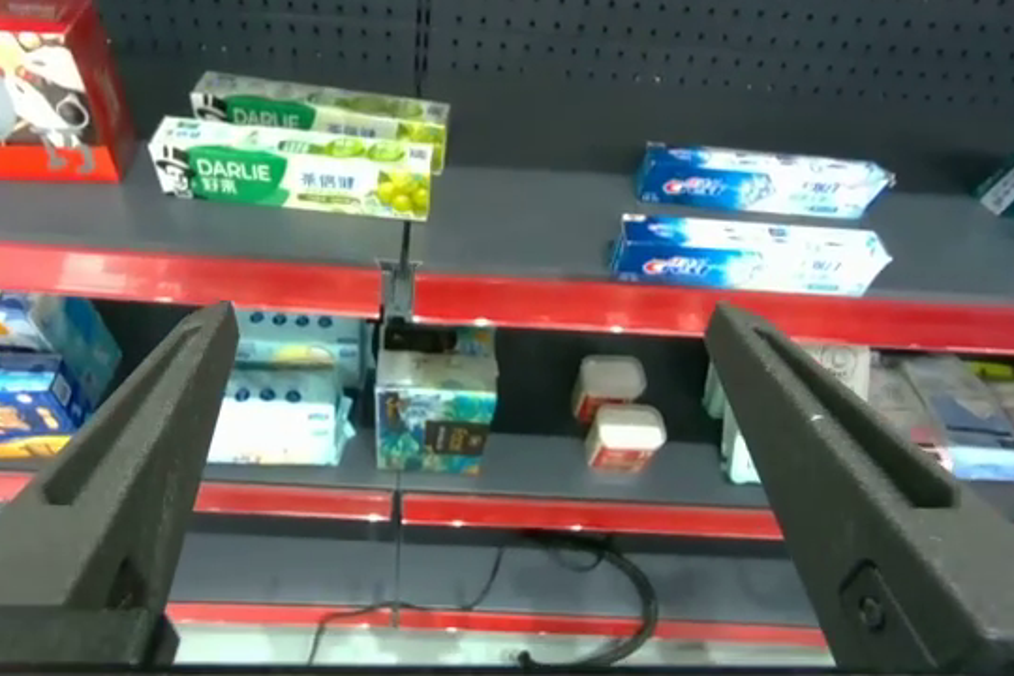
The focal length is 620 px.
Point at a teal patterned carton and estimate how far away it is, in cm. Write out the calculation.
Pixel: (436, 378)
Edge pixels: (376, 401), (494, 401)
Size in the image = 494 − 376 = 118 px
True size ≈ 12.8 cm
Depth = focal length × true size / size in the image = 620 × 12.8 / 118 = 67.3 cm
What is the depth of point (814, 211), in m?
0.538
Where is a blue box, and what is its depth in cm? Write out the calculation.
Pixel: (703, 177)
Edge pixels: (639, 170), (877, 193)
Size in the image = √((877 − 639)² + (193 − 170)²) = 239 px
True size ≈ 20.3 cm
Depth = focal length × true size / size in the image = 620 × 20.3 / 239 = 52.7 cm
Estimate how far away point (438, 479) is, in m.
0.800
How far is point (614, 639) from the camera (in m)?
1.133
